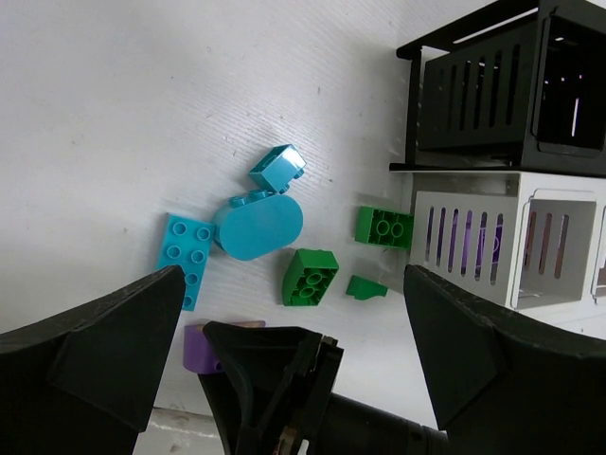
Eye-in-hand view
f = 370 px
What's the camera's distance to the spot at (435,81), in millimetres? 305 millimetres
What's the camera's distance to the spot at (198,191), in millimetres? 270 millimetres
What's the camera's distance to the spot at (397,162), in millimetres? 344 millimetres
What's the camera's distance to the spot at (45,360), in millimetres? 72 millimetres
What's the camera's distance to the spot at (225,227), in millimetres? 251 millimetres
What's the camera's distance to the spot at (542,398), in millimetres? 63 millimetres
